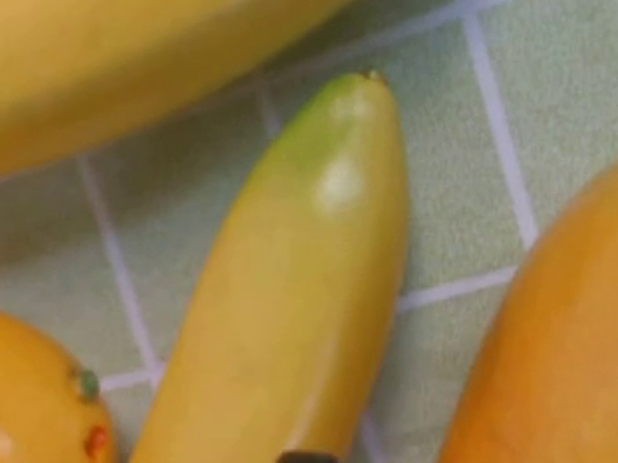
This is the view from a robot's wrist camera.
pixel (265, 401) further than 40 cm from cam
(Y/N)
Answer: N.
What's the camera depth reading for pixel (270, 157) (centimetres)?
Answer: 18.6 cm.
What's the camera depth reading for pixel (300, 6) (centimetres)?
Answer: 16.9 cm.
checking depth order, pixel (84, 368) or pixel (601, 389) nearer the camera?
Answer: Pixel (601, 389).
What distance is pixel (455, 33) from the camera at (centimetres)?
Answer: 19.4 cm.
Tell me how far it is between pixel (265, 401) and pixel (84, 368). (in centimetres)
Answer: 5.0 cm.
